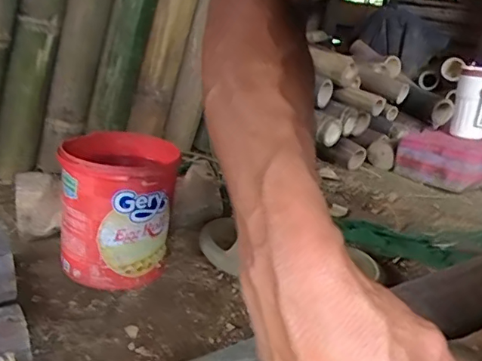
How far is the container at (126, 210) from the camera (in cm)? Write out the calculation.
Edges: (119, 131), (119, 290)
Actual size ≈ 20.1 cm
Size in pixels = 290 − 131 = 159 px
Focal length ≈ 510 px
Distance from the camera = focal length × actual size / size in pixels = 510 × 20.1 / 159 = 64.5 cm
